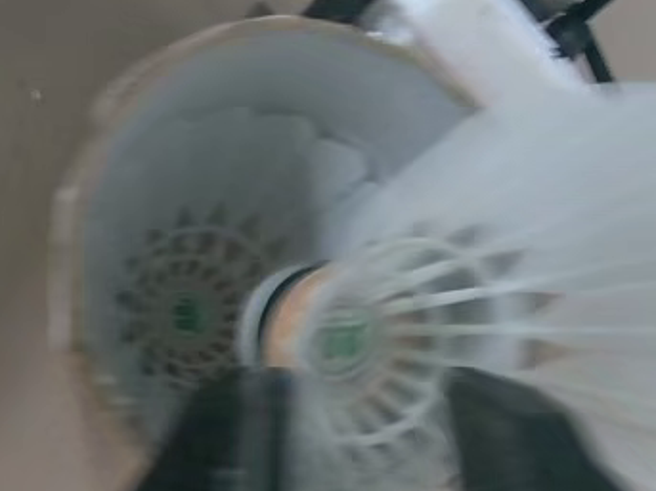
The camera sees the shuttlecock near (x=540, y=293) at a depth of 4.6 inches.
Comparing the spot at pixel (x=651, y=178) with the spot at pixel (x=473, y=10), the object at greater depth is the spot at pixel (x=473, y=10).
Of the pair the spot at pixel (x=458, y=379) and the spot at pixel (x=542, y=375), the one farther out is the spot at pixel (x=542, y=375).
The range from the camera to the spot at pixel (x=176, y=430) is 2.9 inches.
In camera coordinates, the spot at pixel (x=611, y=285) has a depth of 4.5 inches.
